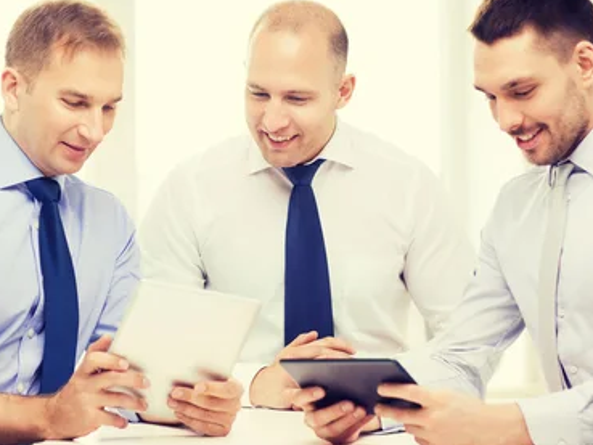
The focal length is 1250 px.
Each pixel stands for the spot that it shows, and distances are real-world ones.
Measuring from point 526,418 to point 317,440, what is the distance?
398 mm

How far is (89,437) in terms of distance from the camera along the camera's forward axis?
2330 millimetres

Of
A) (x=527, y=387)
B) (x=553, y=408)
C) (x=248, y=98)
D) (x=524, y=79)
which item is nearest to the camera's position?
(x=553, y=408)

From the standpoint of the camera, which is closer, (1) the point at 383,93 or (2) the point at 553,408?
(2) the point at 553,408

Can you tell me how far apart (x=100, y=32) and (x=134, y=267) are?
570 millimetres

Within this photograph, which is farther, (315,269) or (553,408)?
(315,269)

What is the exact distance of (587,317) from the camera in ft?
8.48

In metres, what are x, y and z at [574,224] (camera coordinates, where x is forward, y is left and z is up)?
(2.60, -0.58, 0.00)

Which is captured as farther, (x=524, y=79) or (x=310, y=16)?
(x=310, y=16)

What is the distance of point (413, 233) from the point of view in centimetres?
345

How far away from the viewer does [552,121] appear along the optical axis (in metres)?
2.59

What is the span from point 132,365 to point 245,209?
1.20 metres

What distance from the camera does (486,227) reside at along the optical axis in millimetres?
2827

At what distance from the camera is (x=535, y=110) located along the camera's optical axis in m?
2.59

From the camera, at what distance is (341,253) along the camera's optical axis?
3405 mm

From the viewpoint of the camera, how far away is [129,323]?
83.3 inches

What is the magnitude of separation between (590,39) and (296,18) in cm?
90

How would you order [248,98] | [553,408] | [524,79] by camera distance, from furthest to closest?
[248,98] > [524,79] > [553,408]

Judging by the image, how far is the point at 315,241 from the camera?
3316 millimetres

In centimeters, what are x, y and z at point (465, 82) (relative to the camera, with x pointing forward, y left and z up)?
(503, -68, 56)

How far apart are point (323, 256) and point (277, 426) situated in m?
0.89

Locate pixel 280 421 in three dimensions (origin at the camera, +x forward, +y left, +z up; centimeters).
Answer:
(255, 3, -41)

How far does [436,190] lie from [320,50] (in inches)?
21.3
